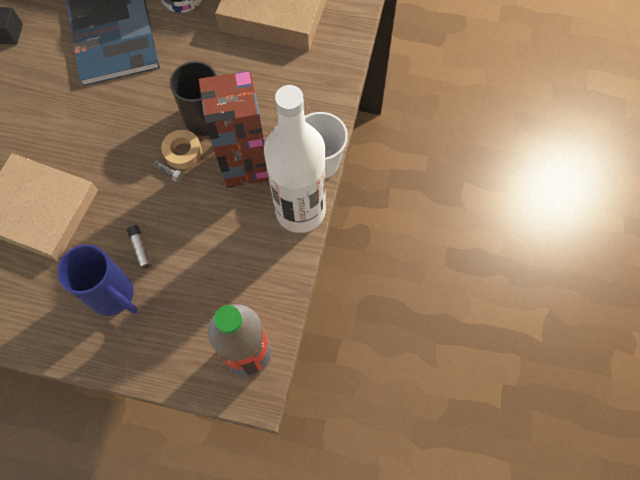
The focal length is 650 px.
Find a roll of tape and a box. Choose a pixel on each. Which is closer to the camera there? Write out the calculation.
Roll of tape: pixel (177, 140), depth ≈ 101.8 cm
Box: pixel (234, 127), depth ≈ 84.7 cm
Depths: 84.7 < 101.8
Answer: box
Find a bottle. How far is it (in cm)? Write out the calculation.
Position in the image: (295, 165)
Edge pixels: (265, 159), (324, 158)
Size in pixels = √((324 − 265)² + (159 − 158)²) = 59 px
Physical size ≈ 7.2 cm
Depth = focal length × physical size / size in pixels = 650 × 7.2 / 59 = 79.3 cm
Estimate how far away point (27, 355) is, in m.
0.912
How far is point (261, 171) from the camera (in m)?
0.972
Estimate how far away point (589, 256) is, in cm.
160.8
